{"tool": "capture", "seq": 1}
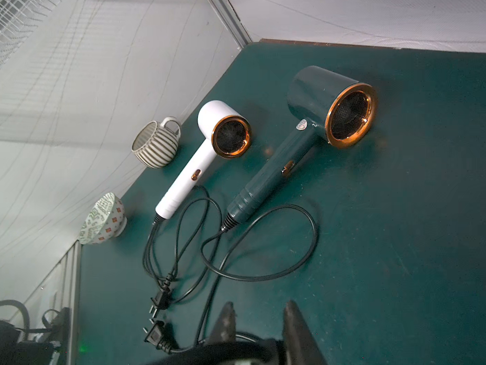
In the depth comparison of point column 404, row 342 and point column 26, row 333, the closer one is point column 404, row 342.
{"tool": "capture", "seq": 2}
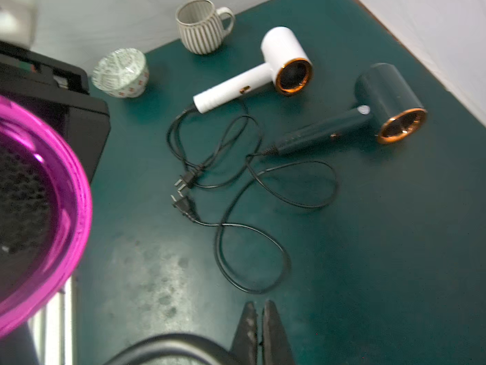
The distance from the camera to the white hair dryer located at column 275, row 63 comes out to 44.0 cm.
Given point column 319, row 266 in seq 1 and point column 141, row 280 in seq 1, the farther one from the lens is point column 141, row 280 in seq 1.
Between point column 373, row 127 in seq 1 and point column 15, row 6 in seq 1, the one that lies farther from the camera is point column 15, row 6 in seq 1.
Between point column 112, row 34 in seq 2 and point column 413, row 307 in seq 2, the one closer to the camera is point column 413, row 307 in seq 2.
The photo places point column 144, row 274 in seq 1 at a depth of 44.2 cm.
